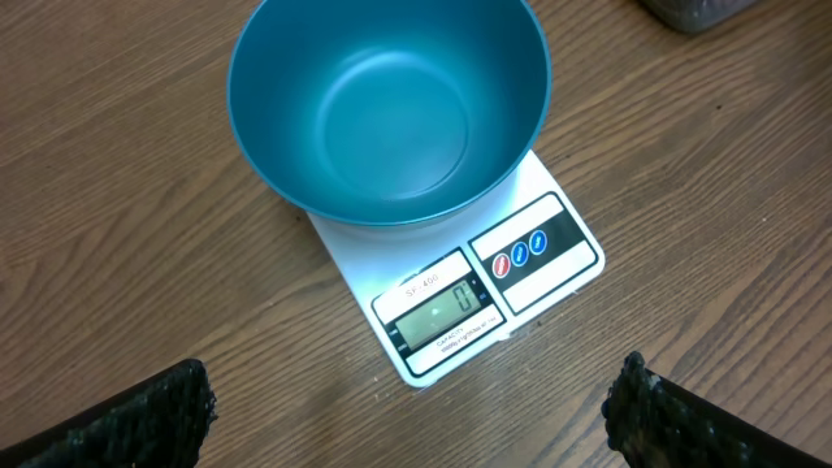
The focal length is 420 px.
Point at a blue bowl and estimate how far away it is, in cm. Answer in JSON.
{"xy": [388, 91], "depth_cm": 28.4}
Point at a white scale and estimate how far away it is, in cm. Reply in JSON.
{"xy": [451, 278], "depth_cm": 26.8}
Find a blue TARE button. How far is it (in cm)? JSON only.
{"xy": [538, 241], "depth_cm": 27.4}
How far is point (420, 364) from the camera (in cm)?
25.9
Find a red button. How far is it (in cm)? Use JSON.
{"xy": [501, 265], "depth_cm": 27.0}
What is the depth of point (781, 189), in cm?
29.6
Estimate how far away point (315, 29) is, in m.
0.260
